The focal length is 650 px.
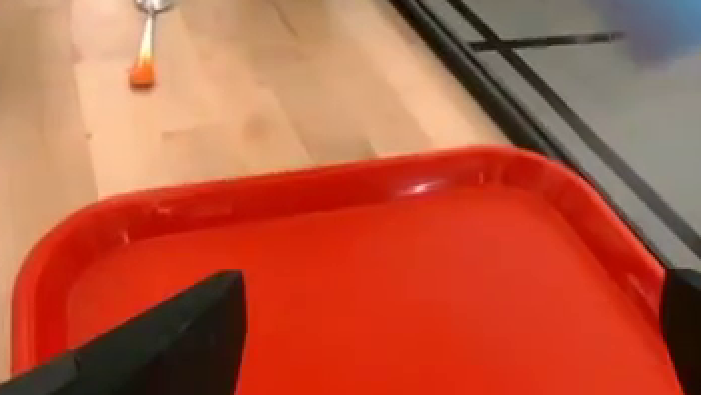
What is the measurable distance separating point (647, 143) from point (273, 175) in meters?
1.988

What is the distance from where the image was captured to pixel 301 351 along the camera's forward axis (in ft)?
1.102

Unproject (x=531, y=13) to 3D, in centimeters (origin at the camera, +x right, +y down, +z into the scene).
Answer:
(76.9, -77.9, 266.5)

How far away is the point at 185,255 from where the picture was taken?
0.375 m

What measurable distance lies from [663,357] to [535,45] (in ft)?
7.543

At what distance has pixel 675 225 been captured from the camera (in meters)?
1.794

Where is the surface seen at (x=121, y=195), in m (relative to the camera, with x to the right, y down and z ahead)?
(-0.129, -0.001, 0.373)

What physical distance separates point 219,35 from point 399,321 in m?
0.320

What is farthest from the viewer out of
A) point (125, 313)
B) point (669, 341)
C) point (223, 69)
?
point (223, 69)

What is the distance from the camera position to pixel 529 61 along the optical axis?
7.810 ft

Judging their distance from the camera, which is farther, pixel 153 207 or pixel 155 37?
pixel 155 37

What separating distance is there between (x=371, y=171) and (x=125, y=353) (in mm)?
352

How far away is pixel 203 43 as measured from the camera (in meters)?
0.543

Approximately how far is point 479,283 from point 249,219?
0.145 meters

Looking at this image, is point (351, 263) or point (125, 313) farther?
point (351, 263)

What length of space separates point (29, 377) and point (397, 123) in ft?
1.440

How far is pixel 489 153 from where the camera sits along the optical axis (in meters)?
0.452

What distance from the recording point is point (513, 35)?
249.8 cm

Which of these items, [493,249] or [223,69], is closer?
[493,249]

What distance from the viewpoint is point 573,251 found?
415 millimetres

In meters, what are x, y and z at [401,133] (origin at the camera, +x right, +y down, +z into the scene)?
(0.040, -0.049, 0.488)

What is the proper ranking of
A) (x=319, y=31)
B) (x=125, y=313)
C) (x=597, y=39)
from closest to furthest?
1. (x=125, y=313)
2. (x=319, y=31)
3. (x=597, y=39)

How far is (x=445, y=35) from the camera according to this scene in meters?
0.581
